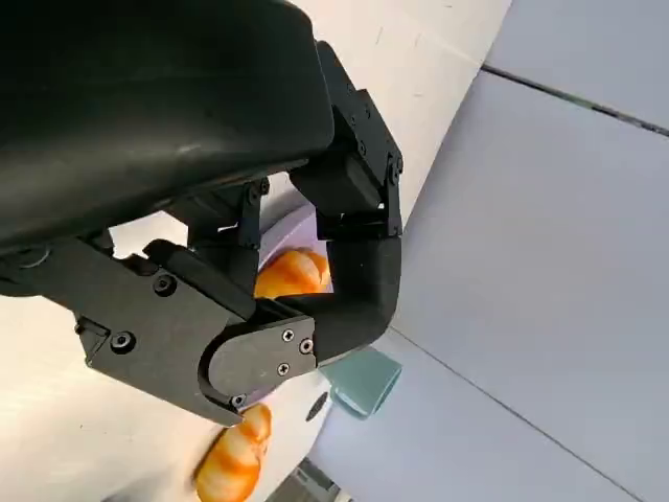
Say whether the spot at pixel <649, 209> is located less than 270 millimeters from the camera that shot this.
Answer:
No
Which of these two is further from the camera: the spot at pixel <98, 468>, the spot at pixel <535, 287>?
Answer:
The spot at pixel <535, 287>
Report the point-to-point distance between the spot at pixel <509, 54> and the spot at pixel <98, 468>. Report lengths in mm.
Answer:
518 millimeters
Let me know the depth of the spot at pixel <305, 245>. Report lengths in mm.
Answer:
331 millimeters
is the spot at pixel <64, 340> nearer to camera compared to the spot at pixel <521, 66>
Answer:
Yes
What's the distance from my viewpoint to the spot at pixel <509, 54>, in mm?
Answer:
433 millimeters
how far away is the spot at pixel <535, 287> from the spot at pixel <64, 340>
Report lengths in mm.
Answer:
453 millimeters
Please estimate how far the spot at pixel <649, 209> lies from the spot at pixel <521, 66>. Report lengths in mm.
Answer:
194 millimeters
